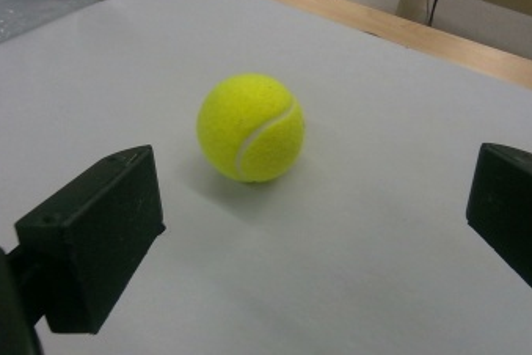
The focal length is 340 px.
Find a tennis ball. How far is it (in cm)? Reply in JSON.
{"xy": [250, 126], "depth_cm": 18.6}
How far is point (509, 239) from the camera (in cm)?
8.1
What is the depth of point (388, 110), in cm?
28.7
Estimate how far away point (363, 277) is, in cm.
19.5
